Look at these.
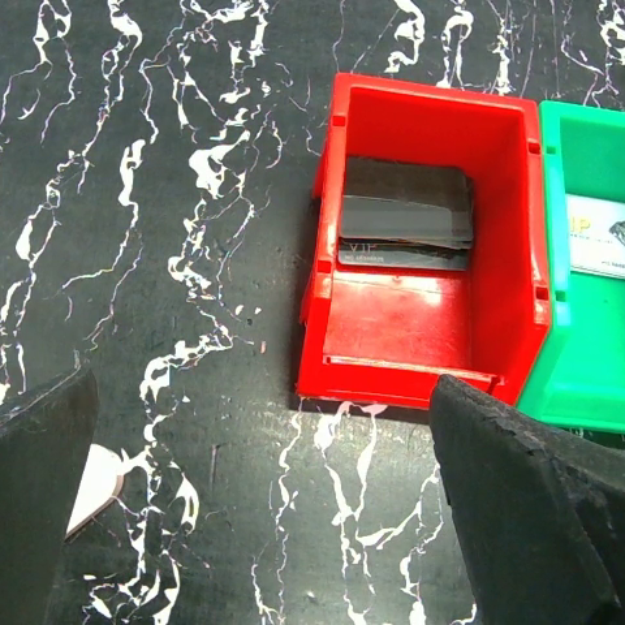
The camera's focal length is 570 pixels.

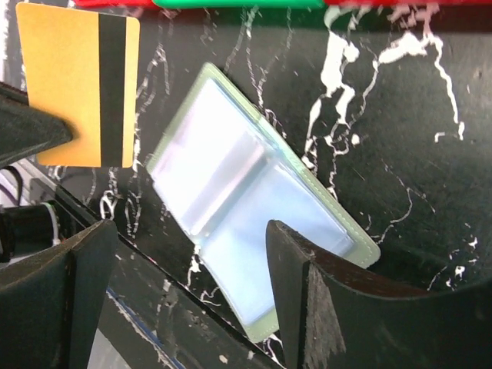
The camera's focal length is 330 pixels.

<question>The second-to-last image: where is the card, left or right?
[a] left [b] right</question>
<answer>[b]</answer>
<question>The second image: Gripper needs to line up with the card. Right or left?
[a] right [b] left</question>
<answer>[b]</answer>
